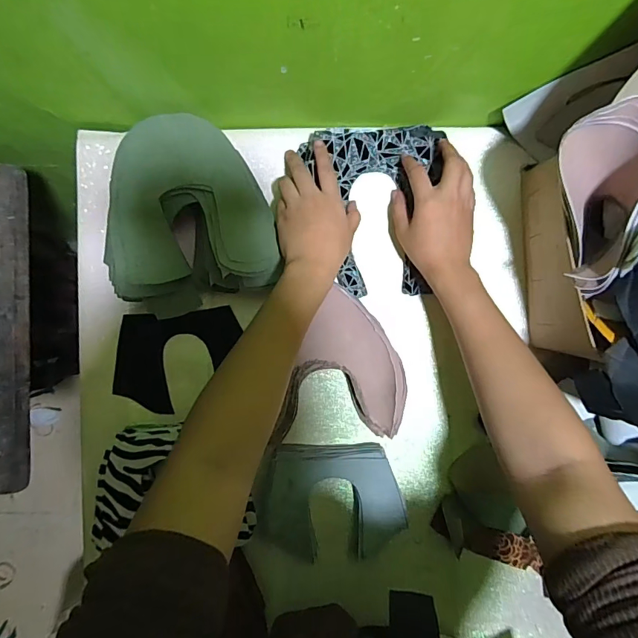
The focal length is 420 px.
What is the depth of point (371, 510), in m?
0.46
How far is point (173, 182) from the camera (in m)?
0.42
